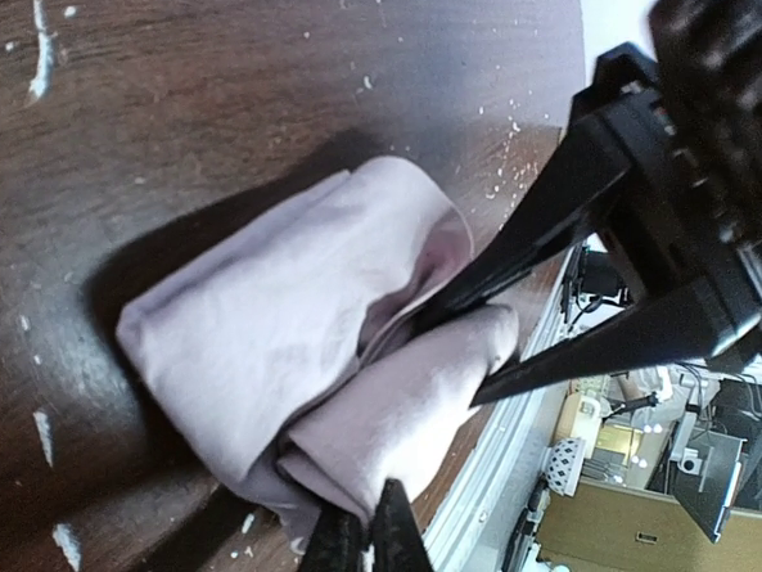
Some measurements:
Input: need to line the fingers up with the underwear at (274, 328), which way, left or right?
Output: left
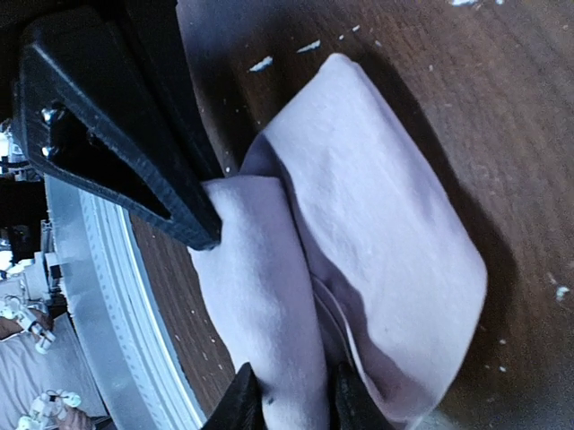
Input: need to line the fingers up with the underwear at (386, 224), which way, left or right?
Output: right
